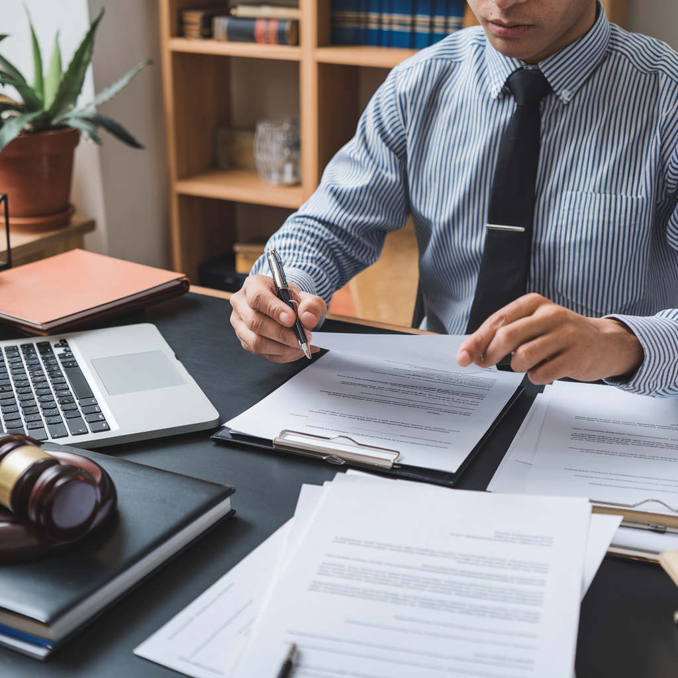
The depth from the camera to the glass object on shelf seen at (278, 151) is 90.5 in.
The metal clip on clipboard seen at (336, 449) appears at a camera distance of 38.3 in.
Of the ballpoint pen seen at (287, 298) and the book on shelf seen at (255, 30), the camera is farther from the book on shelf.
